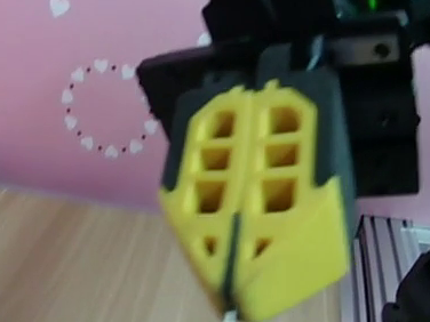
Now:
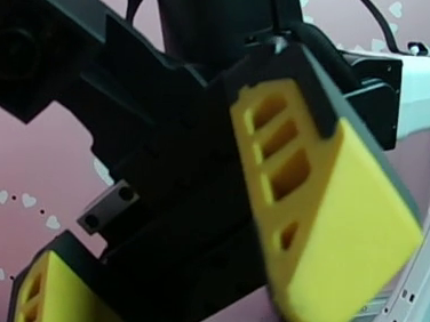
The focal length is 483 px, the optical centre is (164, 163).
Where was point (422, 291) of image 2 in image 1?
out of view
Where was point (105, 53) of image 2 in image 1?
moved
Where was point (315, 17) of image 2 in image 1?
out of view
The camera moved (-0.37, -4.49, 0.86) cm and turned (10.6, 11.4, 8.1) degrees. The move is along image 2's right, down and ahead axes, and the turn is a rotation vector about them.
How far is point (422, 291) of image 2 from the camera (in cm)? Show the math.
Same point in image 1: out of view, so can't triangulate
Depth by eye ≈ 39.1 cm
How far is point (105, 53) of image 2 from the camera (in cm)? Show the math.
Same point in image 1: it moved, so can't triangulate
Depth by eye ≈ 15.3 cm
